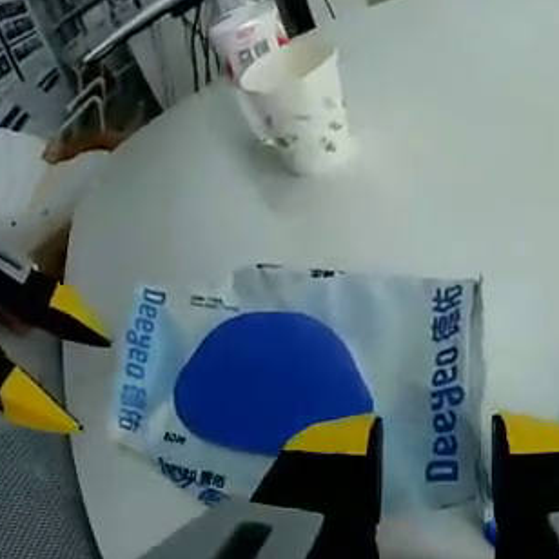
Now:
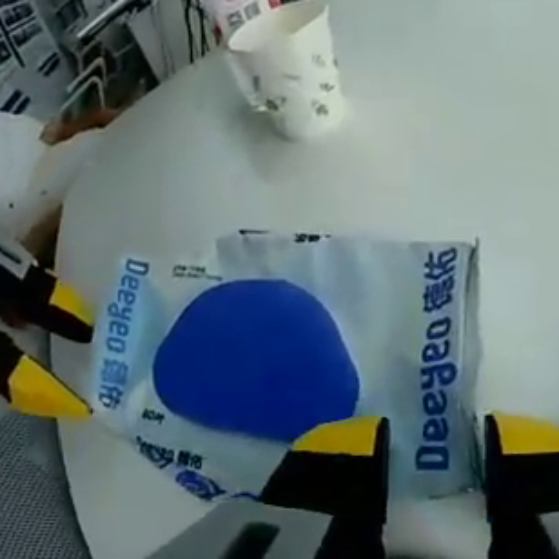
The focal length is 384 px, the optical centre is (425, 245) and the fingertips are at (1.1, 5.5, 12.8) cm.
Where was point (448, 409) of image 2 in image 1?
[457, 427]
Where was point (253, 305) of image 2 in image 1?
[270, 336]
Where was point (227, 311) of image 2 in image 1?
[245, 340]
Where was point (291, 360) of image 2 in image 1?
[309, 386]
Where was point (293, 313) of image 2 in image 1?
[309, 343]
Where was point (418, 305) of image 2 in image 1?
[427, 336]
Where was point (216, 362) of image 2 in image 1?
[237, 388]
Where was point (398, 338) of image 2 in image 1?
[409, 367]
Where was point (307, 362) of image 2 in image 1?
[322, 387]
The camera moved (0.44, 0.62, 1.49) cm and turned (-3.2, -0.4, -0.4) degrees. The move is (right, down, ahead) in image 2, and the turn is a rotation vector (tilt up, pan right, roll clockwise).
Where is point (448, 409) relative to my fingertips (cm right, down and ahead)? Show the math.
Same point in image 1: (457, 427)
Lens distortion: significant, but it mostly cancels in the depth
Corrected for the turn = (457, 427) rotated by (3.2, 0.4, 0.4) degrees = (458, 402)
Disparity in x = 458 - 448 = 10 px
Pixels from centre = 458 - 425 = 33 px
Depth = (focal length * move right - pixels from centre * move ahead) / disparity = (384 * 0.44 - 33 * 1.49) / 10 = (168.96 - 49.17) / 10 = 119.79 / 10 = 12.0 cm
Right of the camera ~ 0.8 cm
Down from the camera ~ 5.5 cm
Offset = (right, down, depth) - fingertips = (0.8, 5.5, 12.0) - (1.1, 5.5, 12.8) = (-0.3, 0.0, -0.8) cm
Between the fingers? yes
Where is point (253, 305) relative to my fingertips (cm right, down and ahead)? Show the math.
Same point in image 1: (270, 336)
Lens distortion: too large to triangulate
Depth by eye ~ 16.3 cm
Right of the camera ~ -7.9 cm
Down from the camera ~ 2.8 cm
Offset = (right, down, depth) - fingertips = (-7.9, 2.8, 16.3) - (1.1, 5.5, 12.8) = (-9.0, -2.7, 3.5) cm
Between the fingers? no
